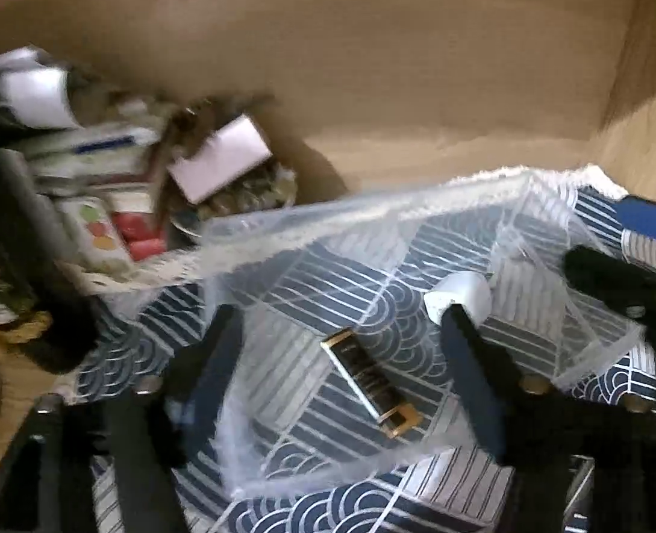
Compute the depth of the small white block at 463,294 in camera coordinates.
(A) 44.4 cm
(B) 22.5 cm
B
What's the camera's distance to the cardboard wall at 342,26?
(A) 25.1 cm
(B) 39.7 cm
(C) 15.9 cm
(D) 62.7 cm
A
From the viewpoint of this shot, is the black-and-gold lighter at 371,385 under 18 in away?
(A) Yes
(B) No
A
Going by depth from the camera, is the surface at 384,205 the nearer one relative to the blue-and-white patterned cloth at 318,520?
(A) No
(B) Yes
A
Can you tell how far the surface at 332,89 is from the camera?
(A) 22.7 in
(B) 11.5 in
B
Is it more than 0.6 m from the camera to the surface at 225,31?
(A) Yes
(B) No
B
